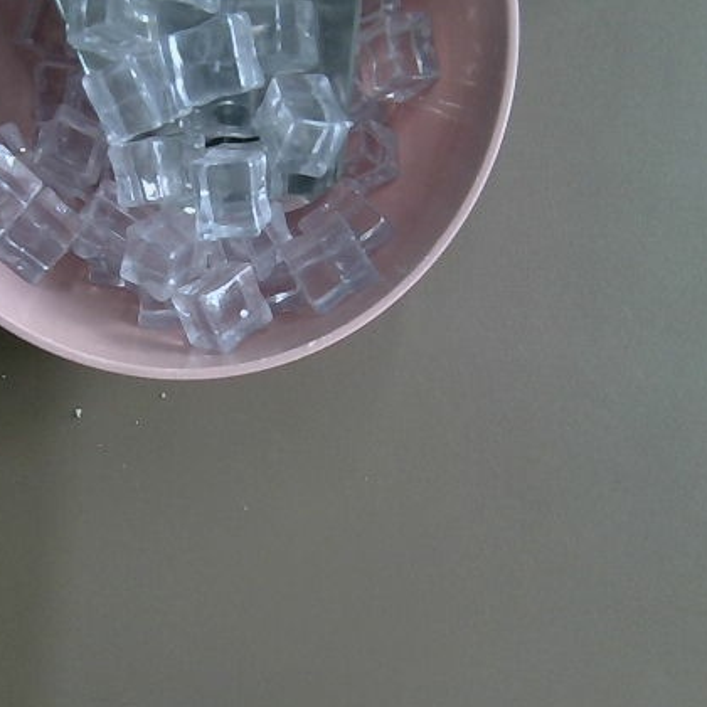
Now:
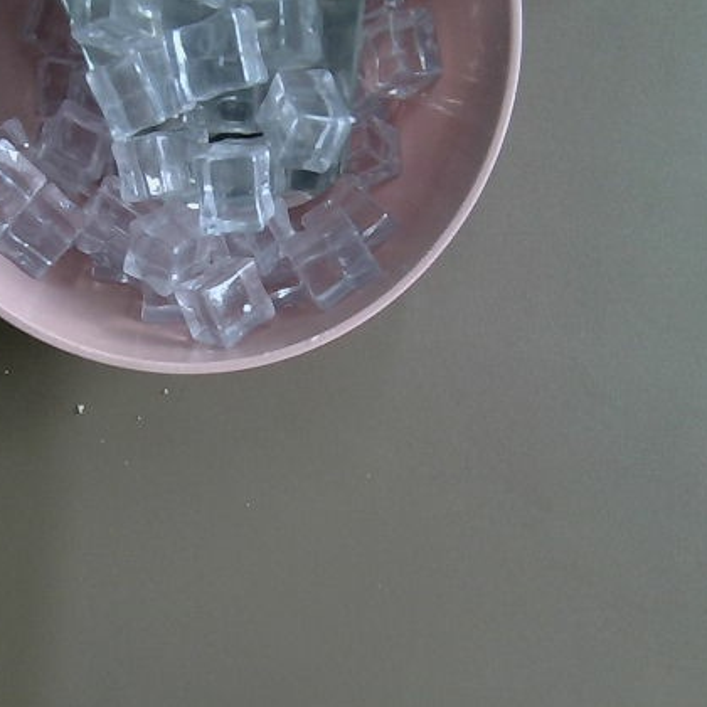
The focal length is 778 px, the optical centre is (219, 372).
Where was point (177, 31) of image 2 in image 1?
[173, 36]
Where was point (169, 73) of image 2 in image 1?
[165, 78]
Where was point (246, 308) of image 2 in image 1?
[243, 313]
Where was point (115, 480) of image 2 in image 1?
[113, 484]
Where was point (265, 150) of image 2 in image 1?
[261, 155]
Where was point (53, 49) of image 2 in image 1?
[49, 53]
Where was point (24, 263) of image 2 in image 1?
[20, 268]
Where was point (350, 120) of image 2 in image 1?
[347, 125]
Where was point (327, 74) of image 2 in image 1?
[323, 79]
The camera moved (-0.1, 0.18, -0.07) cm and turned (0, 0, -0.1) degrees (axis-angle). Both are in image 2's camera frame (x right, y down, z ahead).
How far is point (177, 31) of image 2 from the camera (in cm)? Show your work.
Match in image 1: (173, 36)
Lens distortion: small
With the camera's turn undone = (173, 36) rotated by (0, 0, 0.1) degrees = (174, 36)
Shift in y = 36 − 31 = 5 px, too small to triangulate
Depth by eye ≈ 23.5 cm
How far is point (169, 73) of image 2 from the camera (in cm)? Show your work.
Match in image 1: (165, 78)
Lens distortion: small
With the camera's turn undone = (165, 78) rotated by (0, 0, 0.1) degrees = (166, 78)
Shift in y = 78 − 73 = 5 px, too small to triangulate
Depth by eye ≈ 23.8 cm
